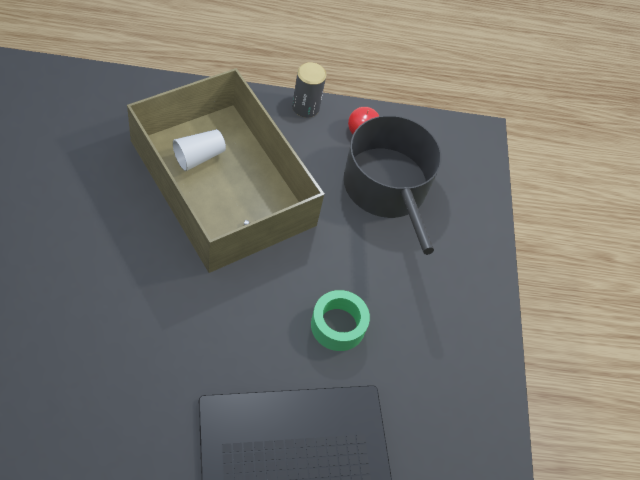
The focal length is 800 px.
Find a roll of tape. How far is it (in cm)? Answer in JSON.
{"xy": [344, 304], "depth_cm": 161.8}
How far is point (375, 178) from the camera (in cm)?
182.3
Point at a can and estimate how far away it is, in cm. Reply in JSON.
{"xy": [308, 89], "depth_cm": 181.0}
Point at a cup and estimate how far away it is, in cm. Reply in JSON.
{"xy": [198, 148], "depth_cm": 172.4}
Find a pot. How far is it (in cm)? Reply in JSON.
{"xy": [393, 164], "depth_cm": 185.1}
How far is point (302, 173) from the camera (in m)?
1.682
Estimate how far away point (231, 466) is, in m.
1.427
